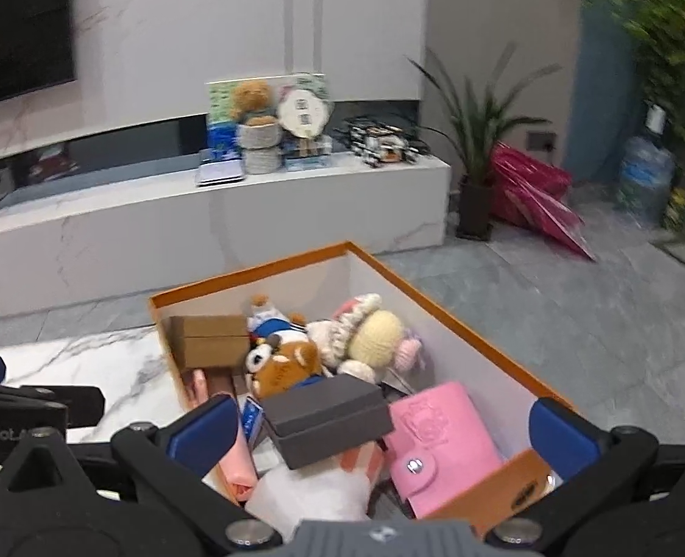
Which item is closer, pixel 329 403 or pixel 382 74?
pixel 329 403

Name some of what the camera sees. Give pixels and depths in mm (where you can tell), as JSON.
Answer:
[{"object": "snap button", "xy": [415, 466], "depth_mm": 353}, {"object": "pink frilled bonnet", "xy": [344, 318]}]

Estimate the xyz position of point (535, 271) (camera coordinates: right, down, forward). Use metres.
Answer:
(0.638, -0.026, 1.424)

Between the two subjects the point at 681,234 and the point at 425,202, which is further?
the point at 681,234

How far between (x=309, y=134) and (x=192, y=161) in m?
0.443

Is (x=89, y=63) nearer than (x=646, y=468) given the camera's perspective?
No

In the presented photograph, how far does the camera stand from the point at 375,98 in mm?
1528

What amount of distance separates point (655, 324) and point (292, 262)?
1197 millimetres

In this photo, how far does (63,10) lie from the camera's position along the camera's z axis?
1.011 meters

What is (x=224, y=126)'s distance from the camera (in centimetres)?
141.4

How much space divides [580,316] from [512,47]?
1059 mm

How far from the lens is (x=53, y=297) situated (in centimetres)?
128.6

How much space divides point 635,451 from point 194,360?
39.5 centimetres

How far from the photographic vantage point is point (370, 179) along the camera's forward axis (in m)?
1.409

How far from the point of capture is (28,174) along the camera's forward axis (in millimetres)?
1330

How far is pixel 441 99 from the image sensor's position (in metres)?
1.563

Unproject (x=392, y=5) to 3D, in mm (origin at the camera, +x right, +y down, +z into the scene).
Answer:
(149, -940, 1371)

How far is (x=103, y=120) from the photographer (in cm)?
131.2
